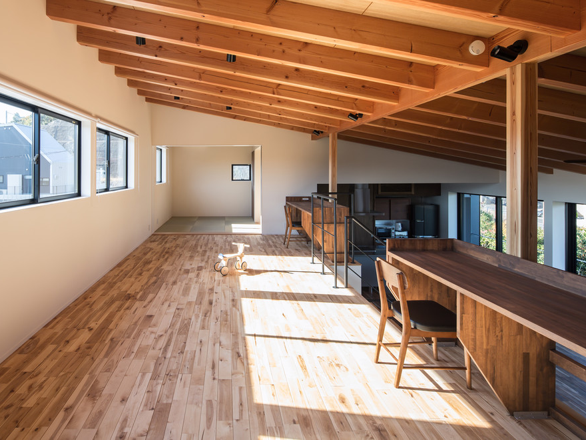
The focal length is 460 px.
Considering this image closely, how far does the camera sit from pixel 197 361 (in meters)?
3.31

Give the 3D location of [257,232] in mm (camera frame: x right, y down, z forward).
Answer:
(-804, 280, 10550)

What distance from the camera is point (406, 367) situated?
2950mm

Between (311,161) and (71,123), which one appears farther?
(311,161)

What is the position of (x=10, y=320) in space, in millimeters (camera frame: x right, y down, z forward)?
(-2073, 736, 3467)

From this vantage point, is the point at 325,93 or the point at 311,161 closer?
the point at 325,93

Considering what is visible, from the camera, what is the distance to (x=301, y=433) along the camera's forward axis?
236cm

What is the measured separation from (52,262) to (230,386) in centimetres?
240

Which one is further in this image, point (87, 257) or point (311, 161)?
point (311, 161)

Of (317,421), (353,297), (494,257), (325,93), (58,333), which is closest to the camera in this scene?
(317,421)

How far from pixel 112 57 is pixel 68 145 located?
4.84ft

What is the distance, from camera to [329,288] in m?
5.49

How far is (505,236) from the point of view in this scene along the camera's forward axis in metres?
10.2

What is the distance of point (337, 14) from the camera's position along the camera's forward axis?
3399mm

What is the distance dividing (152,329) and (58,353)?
74 centimetres

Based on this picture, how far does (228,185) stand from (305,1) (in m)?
10.8

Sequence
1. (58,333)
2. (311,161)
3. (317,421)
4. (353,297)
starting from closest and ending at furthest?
(317,421) < (58,333) < (353,297) < (311,161)

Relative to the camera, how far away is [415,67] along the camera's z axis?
4.40 metres

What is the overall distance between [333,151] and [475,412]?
21.8 feet

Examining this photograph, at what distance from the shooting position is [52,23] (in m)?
4.32

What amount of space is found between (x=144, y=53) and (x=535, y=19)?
13.0 ft

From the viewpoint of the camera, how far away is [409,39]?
3446mm

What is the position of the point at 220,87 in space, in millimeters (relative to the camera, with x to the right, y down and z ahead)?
(-1101, -2018, 7123)
